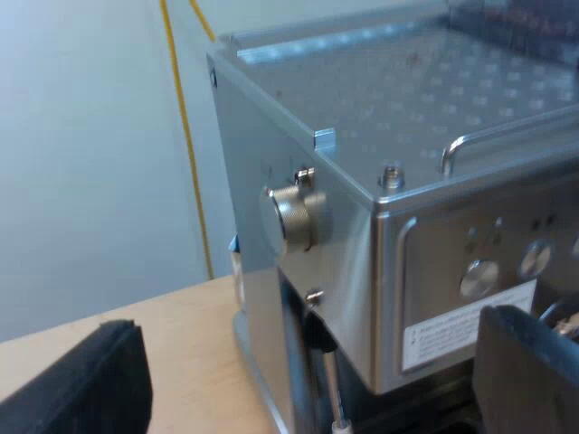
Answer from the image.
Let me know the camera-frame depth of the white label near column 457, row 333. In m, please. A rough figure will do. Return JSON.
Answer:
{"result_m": 0.24}
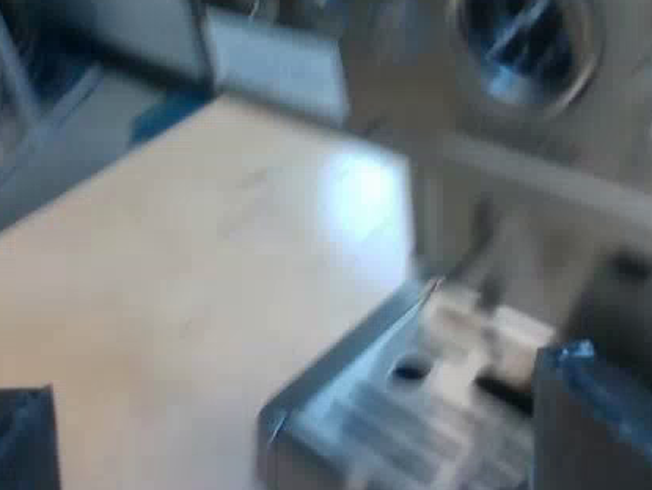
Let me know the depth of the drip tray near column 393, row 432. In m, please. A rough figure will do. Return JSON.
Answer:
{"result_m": 0.45}
